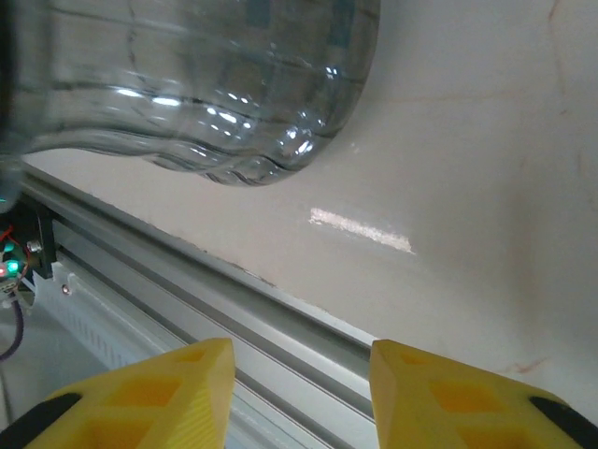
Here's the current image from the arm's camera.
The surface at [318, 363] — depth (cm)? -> Approximately 16 cm
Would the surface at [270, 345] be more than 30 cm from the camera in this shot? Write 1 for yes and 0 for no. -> 0
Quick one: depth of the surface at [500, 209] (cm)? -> Approximately 11 cm
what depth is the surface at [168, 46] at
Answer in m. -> Approximately 0.07 m
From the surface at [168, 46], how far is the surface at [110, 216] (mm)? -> Approximately 221 mm
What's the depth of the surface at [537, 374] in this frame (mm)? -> Approximately 111 mm
